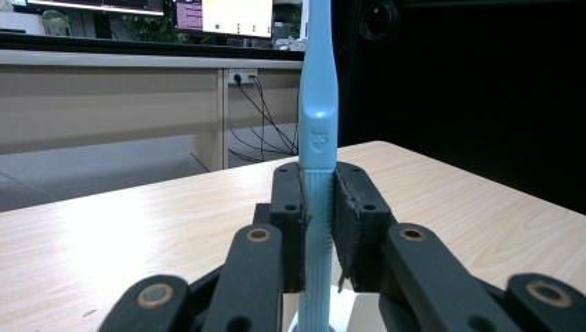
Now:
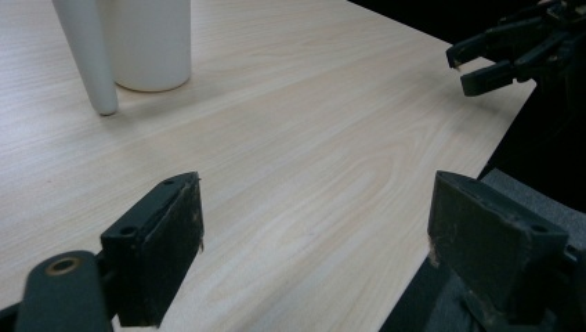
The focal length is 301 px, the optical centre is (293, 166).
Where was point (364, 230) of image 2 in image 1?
out of view
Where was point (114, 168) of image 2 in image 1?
out of view
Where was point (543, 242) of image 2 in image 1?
on the gripper
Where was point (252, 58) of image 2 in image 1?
hidden
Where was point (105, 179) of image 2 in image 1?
out of view
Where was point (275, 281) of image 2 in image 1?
out of view
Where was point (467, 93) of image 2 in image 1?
out of view
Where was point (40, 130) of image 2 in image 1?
out of view
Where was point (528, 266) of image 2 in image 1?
on the gripper
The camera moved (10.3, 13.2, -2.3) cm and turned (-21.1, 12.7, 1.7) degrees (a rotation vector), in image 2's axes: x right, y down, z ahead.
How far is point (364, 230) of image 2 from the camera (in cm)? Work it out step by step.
Match in image 1: out of view, so can't triangulate
Estimated depth ~ 19.0 cm
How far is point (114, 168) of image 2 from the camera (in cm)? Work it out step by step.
Match in image 1: out of view, so can't triangulate
Estimated depth ~ 18.8 cm
